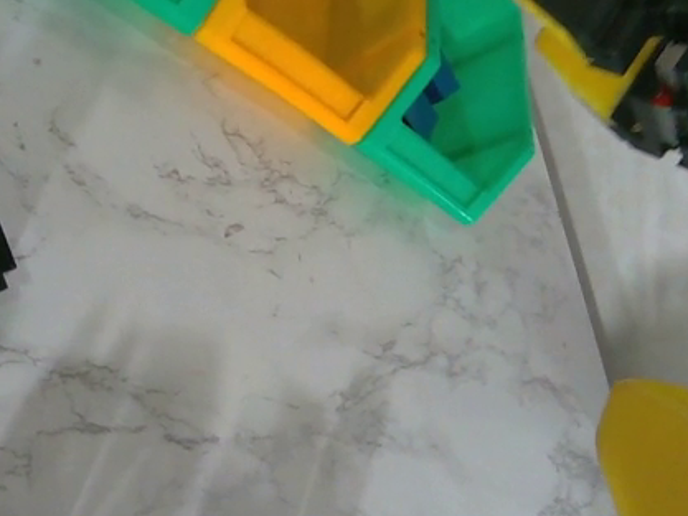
In the real scene, the point at (495, 294) and the point at (17, 333) are separated by 37.5 cm, point to point.
The range from the camera to the point at (409, 192) is 47.3 cm.
The range from the camera to the point at (441, 101) is 47.6 cm.
The point at (480, 221) appears at a camera distance of 54.0 cm.
The point at (495, 294) is more remote from the camera than the point at (17, 333) by 28.3 cm.
The estimated depth of the point at (512, 71) from the camera is 48.8 cm.
The point at (33, 417) appears at a camera distance of 24.1 cm.
